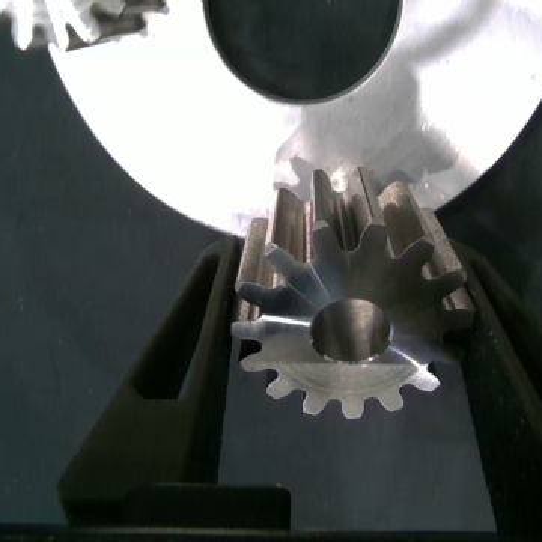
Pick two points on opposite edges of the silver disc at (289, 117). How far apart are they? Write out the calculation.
Actual span ≈ 12.7 cm
Opposite edges: (83, 117), (530, 117)
Apparent span = 530 − 83 = 447 px
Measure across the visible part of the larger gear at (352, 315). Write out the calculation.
Actual span ≈ 5.6 cm
Opposite edges: (346, 414), (363, 172)
Apparent span = √((363 − 346)² + (414 − 172)²) = 243 px
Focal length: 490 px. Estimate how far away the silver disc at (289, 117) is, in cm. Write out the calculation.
Depth = focal length × actual span / apparent span = 490 × 12.7 / 447 = 13.9 cm
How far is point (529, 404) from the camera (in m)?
0.078
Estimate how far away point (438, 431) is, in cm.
20.1
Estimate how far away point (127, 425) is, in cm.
7.3
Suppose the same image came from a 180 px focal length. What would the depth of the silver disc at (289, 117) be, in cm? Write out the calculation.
Depth = focal length × actual span / apparent span = 180 × 12.7 / 447 = 5.1 cm
